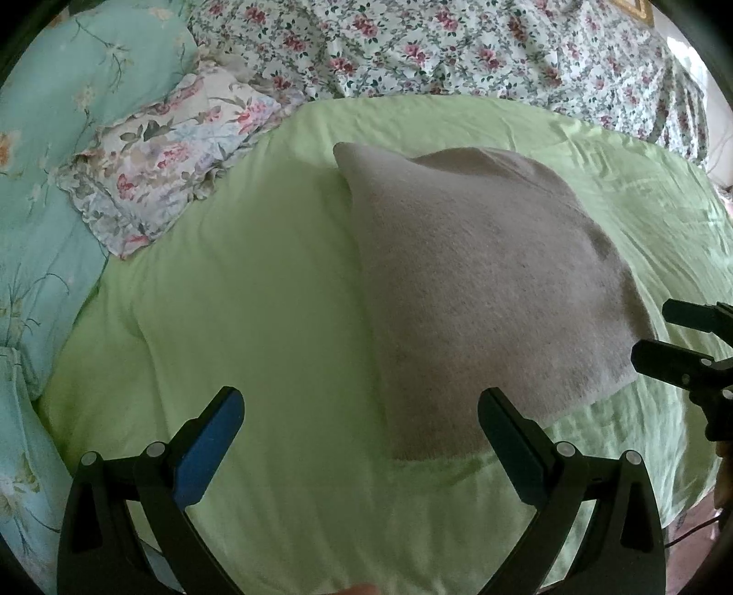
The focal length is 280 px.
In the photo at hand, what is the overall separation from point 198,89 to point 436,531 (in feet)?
2.165

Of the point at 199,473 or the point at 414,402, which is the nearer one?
the point at 199,473

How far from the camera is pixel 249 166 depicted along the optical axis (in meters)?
0.377

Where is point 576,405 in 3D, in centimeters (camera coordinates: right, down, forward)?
(13.9, 6.5, 13.5)

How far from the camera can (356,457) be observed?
171mm

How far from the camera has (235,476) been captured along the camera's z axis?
0.544 feet

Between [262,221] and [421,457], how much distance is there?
0.968ft

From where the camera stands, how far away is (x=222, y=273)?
278mm

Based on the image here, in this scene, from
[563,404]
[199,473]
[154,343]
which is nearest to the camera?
[199,473]

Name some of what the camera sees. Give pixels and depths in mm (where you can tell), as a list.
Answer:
- teal floral pillow [59, 150]
- smaller ruffled floral pillow [170, 150]: 307 mm
- white floral quilt [458, 46]

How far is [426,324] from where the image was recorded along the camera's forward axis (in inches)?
6.34

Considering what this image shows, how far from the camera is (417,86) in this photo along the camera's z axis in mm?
438

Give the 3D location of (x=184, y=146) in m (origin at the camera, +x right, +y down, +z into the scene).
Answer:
(-0.274, -0.245, 0.320)

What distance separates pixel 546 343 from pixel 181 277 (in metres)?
0.361

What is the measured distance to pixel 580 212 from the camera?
189mm

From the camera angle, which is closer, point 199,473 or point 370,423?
point 199,473

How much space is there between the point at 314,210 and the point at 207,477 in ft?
0.942

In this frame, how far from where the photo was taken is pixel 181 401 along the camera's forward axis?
0.201m
